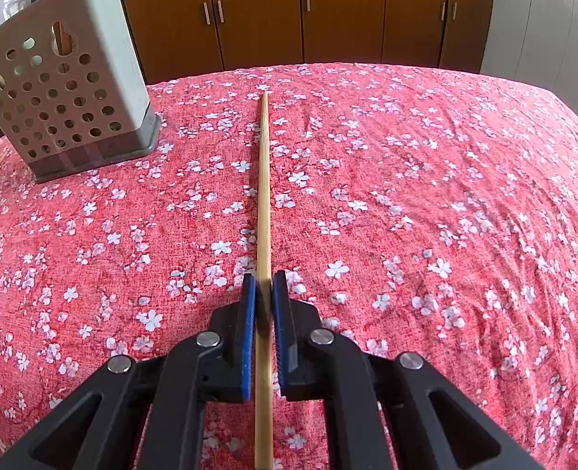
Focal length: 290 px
* **less depth (the surface at <104, 253> vs the surface at <159, 358>):** the surface at <159, 358>
* **the surface at <106, 164> camera distance:** 19 cm
* **nearer of the surface at <250, 220> and the surface at <225, 319>:** the surface at <225, 319>
* **the surface at <283, 324> camera depth:** 9 cm
* **spatial distance the surface at <239, 324> to the surface at <106, 164>:** 19 cm
